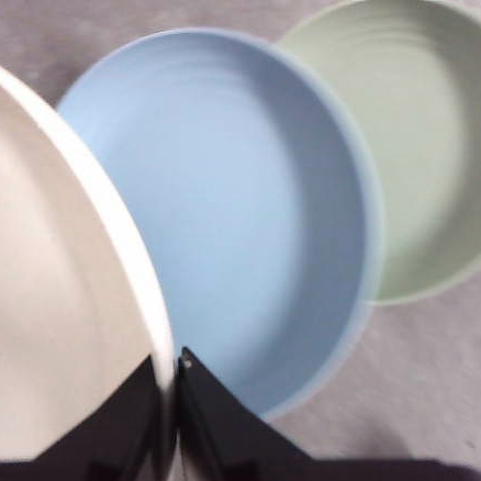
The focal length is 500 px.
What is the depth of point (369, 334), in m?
0.42
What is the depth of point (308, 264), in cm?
23.8
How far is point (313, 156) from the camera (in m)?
0.23
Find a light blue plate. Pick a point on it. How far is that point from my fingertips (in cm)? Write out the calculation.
Where the fingertips would meet: pixel (174, 384), depth ≈ 12.3 cm
Light blue plate: pixel (239, 167), depth ≈ 25.4 cm
Forward = object depth - fingertip depth = 25.4 - 12.3 = 13.1 cm
Right of the fingertips ≈ 3.4 cm
Down from the fingertips ≈ -7.9 cm
Total distance = √(forward² + right² + down²) = √(13.1² + 3.4² + (-7.9)²) = 15.7 cm
